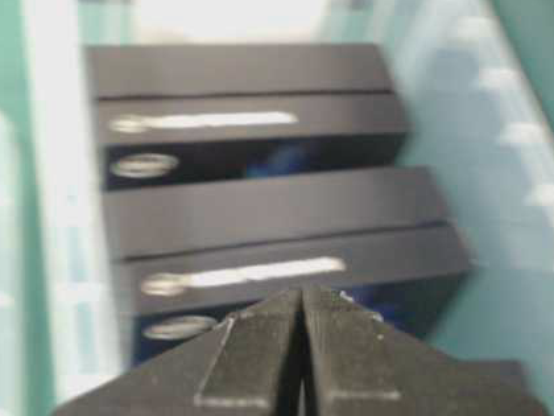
What distance separates pixel <479, 19> from the camera? (in cm) No need to be exact. Return JSON.
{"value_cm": 37}
Along the viewing direction, how far away is pixel <253, 46>? (in cm) No need to be exact. Return JSON.
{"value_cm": 40}
How far off is pixel <418, 85> from whoever took this picture? (in cm) No need to be exact. Return JSON.
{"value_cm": 40}
